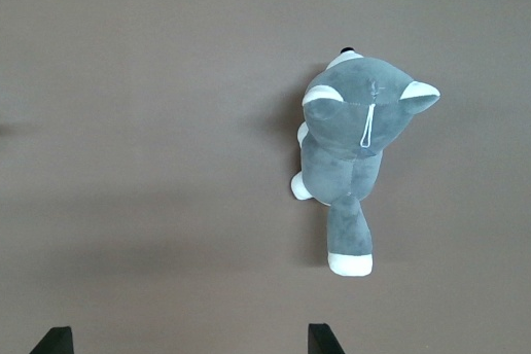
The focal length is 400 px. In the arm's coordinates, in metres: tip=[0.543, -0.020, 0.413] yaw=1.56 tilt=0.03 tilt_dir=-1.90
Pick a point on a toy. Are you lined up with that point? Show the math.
Toy: at (362, 101)
Spot straight below the gripper: (215, 196)
Error right in the image: about 0.156 m
Error up in the image: about 0.117 m
Image right, in the arm's axes = (cos(yaw), sin(yaw)) = (cos(1.56), sin(1.56)) = (0.011, 1.000)
Image up, in the arm's axes = (-sin(yaw), cos(yaw)) = (-1.000, 0.011)
Move = error right * image right + error up * image up = 0.156 * (0.011, 1.000) + 0.117 * (-1.000, 0.011) = (-0.115, 0.157) m
New position = tip + move = (0.543, -0.020) + (-0.115, 0.157) = (0.428, 0.137) m
Length of the move = sqrt((-0.115)^2 + 0.157^2) = 0.195 m
Lined up (within 0.02 m)? 0.195 >= 0.02, so no
